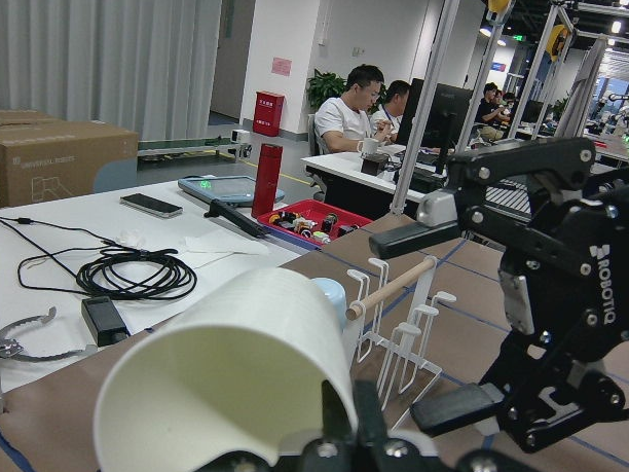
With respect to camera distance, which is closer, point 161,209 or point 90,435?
point 90,435

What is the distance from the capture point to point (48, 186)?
9.045 feet

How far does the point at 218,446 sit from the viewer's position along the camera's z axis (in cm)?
16.5

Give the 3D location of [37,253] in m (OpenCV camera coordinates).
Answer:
(-0.577, 0.036, 0.998)

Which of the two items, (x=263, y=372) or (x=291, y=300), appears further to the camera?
(x=263, y=372)

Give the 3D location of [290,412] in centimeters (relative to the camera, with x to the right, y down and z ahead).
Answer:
(-0.9, 6.7, 18.1)

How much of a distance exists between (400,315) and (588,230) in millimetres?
699

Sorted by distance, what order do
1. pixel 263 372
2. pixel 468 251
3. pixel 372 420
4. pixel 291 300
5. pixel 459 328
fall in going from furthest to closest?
pixel 468 251 > pixel 459 328 > pixel 263 372 > pixel 291 300 > pixel 372 420

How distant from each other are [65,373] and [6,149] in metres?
2.369

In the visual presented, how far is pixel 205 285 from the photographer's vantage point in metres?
1.007

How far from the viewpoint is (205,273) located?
105.4cm

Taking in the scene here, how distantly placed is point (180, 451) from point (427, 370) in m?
0.639

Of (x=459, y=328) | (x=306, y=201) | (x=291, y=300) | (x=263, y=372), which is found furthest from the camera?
(x=306, y=201)

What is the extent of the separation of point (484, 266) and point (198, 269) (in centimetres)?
70.5

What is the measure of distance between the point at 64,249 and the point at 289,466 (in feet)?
3.496

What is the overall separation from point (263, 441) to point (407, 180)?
1.312m

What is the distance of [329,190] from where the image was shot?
93.14 inches

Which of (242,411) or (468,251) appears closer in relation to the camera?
(242,411)

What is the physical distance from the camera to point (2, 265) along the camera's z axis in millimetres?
926

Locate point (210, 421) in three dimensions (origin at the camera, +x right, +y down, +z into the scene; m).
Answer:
(-0.037, 0.066, 0.171)

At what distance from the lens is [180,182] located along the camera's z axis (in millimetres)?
1522

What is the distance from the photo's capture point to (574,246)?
0.682 ft

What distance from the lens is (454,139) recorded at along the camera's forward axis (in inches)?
92.47
